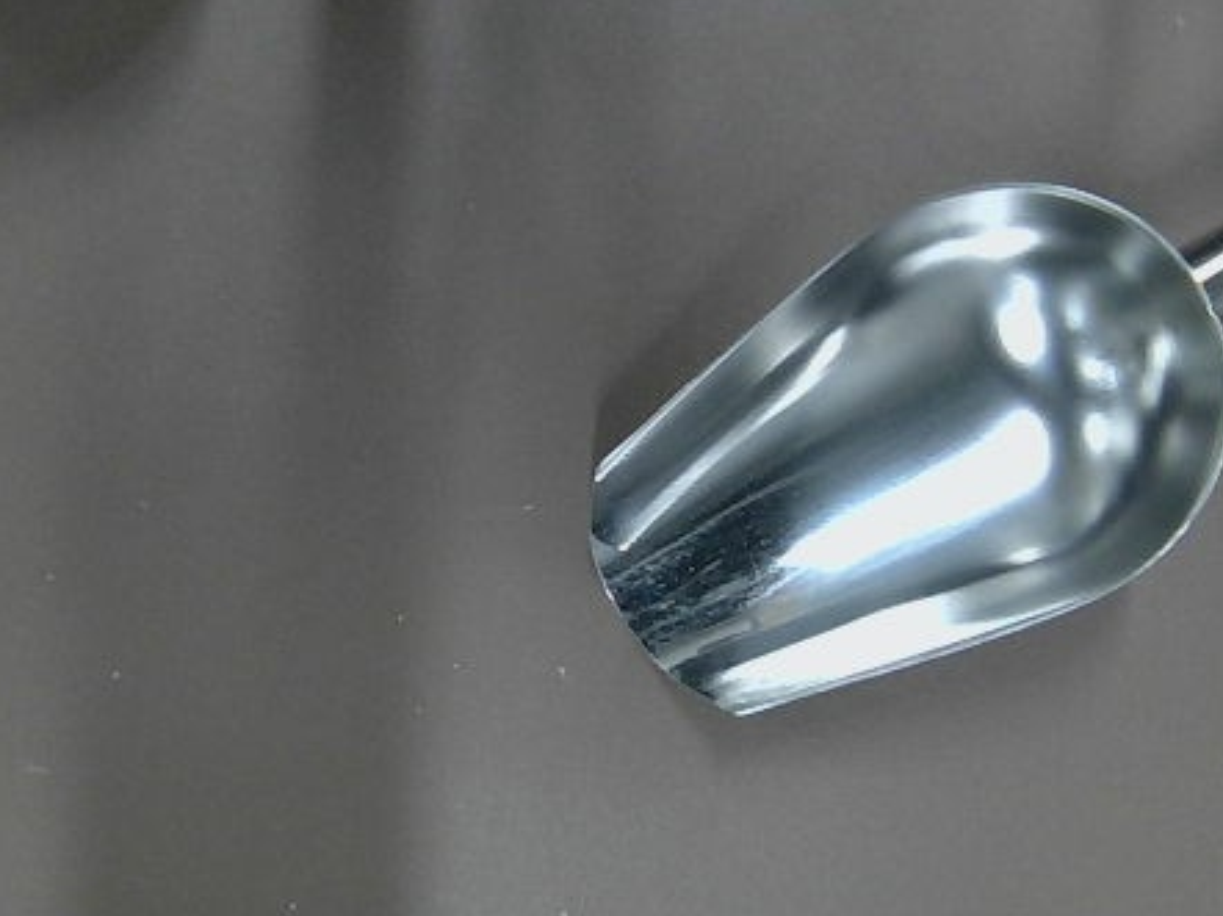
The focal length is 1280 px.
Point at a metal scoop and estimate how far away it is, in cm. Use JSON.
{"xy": [931, 441], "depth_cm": 30.1}
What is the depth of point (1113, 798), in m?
0.323
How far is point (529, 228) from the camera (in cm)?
32.1
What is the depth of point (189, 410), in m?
0.325
